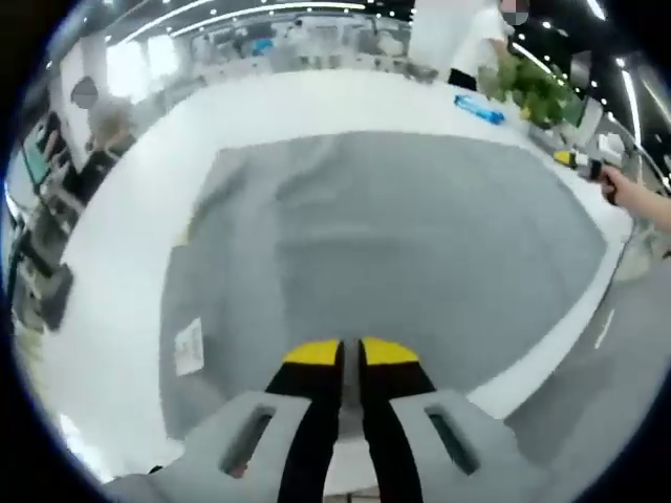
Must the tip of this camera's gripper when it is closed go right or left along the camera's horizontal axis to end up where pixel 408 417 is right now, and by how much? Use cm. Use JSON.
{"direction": "right", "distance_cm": 2.2}

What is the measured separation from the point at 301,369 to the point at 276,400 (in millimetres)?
21

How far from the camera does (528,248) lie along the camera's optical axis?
0.483 ft

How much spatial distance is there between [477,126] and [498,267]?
237 millimetres

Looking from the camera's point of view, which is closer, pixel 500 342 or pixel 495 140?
pixel 500 342

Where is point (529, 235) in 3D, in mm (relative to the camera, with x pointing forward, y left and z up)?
(152, -171, 11)

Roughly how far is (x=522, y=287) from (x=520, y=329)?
0.115 ft

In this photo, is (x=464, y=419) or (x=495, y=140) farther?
(x=495, y=140)

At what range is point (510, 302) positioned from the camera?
0.134m

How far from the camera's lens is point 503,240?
0.162 meters

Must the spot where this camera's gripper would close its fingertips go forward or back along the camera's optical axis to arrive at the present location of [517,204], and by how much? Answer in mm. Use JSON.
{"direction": "forward", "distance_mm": 48}

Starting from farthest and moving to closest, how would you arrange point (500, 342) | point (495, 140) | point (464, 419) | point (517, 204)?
point (495, 140), point (517, 204), point (500, 342), point (464, 419)

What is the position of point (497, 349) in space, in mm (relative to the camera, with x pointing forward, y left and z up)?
(119, -109, -73)

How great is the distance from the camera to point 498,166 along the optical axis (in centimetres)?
20.5

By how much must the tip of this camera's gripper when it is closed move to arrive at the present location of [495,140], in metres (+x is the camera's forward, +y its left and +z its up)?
(0.103, -0.208, 0.196)

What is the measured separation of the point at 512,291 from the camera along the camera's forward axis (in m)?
0.137

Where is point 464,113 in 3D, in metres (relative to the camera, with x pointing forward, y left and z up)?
(0.285, -0.203, 0.225)

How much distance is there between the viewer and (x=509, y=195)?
0.594 feet

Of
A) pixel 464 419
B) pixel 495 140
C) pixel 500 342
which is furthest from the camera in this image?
pixel 495 140

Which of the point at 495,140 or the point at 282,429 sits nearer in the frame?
the point at 282,429

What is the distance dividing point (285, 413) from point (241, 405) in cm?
1.5

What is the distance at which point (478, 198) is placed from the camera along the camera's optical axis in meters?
0.195

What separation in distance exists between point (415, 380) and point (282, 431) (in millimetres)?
50

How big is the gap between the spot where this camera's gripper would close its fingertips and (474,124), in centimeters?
34.2

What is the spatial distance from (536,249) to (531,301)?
4.9cm

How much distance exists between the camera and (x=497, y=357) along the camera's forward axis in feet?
0.380

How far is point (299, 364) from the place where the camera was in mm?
82
